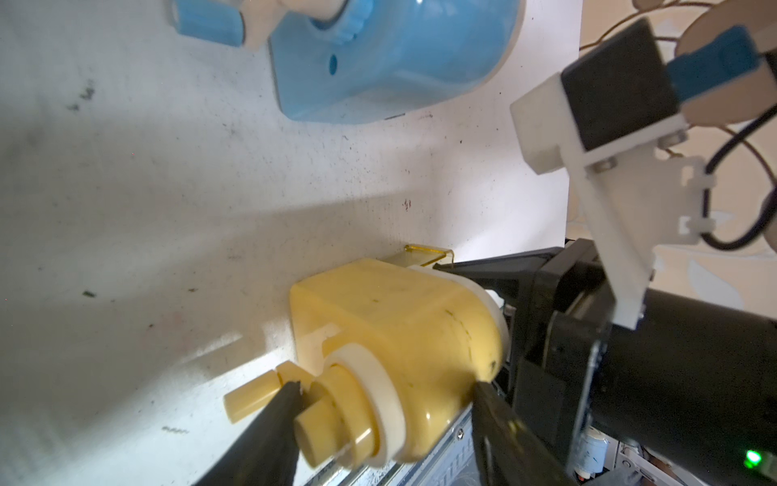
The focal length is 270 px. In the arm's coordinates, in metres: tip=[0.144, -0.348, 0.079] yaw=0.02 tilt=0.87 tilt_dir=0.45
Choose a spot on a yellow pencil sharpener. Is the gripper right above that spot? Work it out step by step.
Yellow pencil sharpener: pixel (403, 319)
Where the gripper would land: (387, 396)
Offset right in the picture ≈ 0.007 m
Offset up in the picture ≈ 0.024 m
Picture right, in the arm's axes = (cos(yaw), sin(yaw)) = (cos(0.02), sin(0.02)) = (1.000, 0.020)
Picture up, in the arm's axes = (-sin(yaw), cos(yaw)) = (-0.020, 1.000)
Move = offset right * picture right + offset up * picture up = 0.007 * (1.000, 0.020) + 0.024 * (-0.020, 1.000) = (0.007, 0.024) m
Goal = tip + move = (0.144, -0.348) + (0.007, 0.024) = (0.151, -0.324) m
Distance to move = sqrt(0.007^2 + 0.024^2) = 0.025 m
Lined up (within 0.02 m)? 0.025 >= 0.02, so no
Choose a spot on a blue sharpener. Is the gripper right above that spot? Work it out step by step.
Blue sharpener: pixel (391, 58)
Where the gripper would land: (387, 396)
Offset right in the picture ≈ -0.006 m
Offset up in the picture ≈ 0.098 m
Picture right, in the arm's axes = (cos(yaw), sin(yaw)) = (cos(0.02), sin(0.02)) = (1.000, 0.020)
Picture up, in the arm's axes = (-sin(yaw), cos(yaw)) = (-0.020, 1.000)
Move = offset right * picture right + offset up * picture up = -0.006 * (1.000, 0.020) + 0.098 * (-0.020, 1.000) = (-0.008, 0.098) m
Goal = tip + move = (0.144, -0.348) + (-0.008, 0.098) = (0.136, -0.250) m
Distance to move = sqrt((-0.008)^2 + 0.098^2) = 0.098 m
Lined up (within 0.02 m)? 0.098 >= 0.02, so no
